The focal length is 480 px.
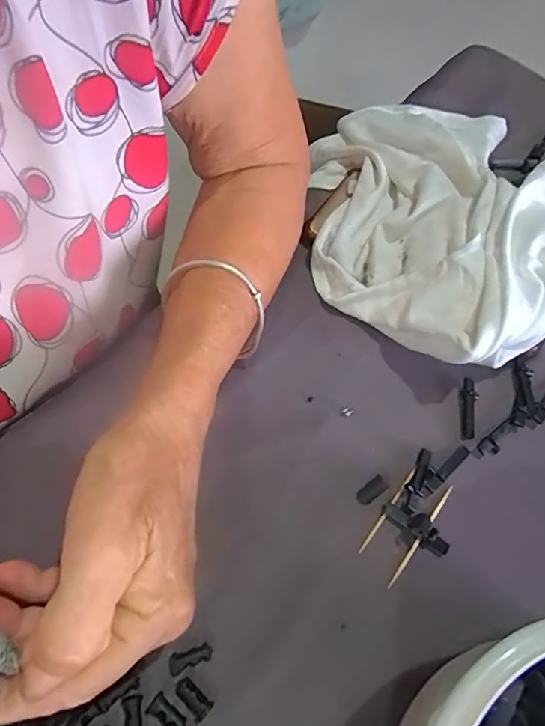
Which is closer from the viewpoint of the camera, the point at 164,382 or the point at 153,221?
the point at 164,382

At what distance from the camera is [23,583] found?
0.675 ft

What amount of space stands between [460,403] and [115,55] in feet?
0.789

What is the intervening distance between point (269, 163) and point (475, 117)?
0.703 ft

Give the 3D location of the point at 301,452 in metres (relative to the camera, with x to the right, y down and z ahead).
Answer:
(0.016, 0.048, 0.259)

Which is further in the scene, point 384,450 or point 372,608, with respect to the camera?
point 384,450

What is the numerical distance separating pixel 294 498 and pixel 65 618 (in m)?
0.125

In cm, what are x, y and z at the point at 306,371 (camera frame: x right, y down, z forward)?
(2.0, 0.5, 28.0)

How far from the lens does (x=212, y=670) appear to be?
21.0 centimetres

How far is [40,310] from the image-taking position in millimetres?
230

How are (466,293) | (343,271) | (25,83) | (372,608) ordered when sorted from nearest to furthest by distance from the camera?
(25,83) → (372,608) → (466,293) → (343,271)

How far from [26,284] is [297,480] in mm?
164

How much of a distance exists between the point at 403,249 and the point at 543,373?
112mm

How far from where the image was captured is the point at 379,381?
281mm

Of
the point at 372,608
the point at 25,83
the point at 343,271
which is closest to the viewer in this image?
the point at 25,83

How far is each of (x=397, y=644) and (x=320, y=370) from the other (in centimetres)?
14.3

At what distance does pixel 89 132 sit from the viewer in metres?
0.202

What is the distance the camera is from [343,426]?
265 millimetres

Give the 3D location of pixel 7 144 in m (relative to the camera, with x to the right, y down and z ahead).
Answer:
(-0.101, -0.083, 0.181)

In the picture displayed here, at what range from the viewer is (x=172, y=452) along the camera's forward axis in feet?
0.614

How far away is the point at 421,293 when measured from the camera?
0.891 feet

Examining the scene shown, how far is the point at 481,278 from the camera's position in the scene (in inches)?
10.22
